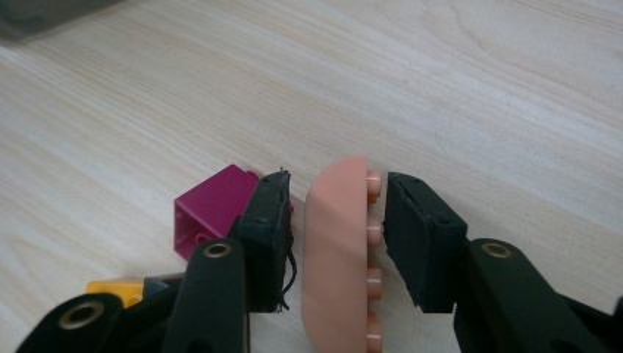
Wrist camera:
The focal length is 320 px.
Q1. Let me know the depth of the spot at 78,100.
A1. ~16.0 centimetres.

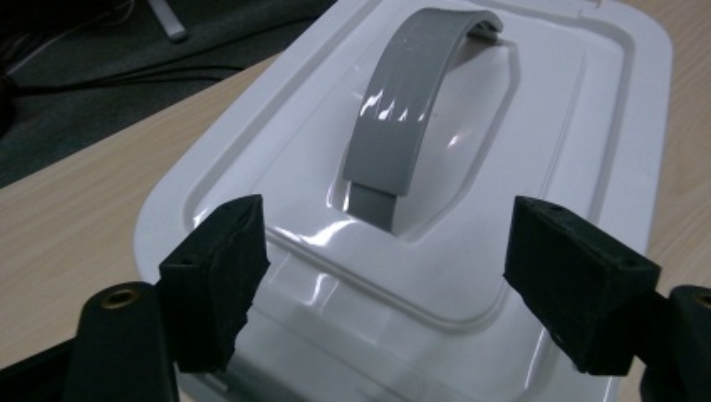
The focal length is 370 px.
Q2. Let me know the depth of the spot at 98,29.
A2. ~154.9 centimetres.

